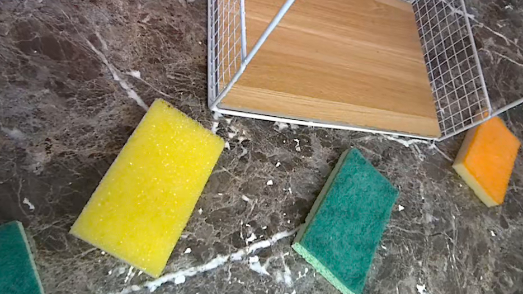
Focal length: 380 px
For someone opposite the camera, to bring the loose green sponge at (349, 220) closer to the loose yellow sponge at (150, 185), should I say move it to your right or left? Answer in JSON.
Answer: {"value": "right"}
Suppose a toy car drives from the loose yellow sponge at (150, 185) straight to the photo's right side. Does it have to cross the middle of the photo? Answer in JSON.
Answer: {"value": "yes"}
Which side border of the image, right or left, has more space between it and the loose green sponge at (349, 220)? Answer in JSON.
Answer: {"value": "left"}
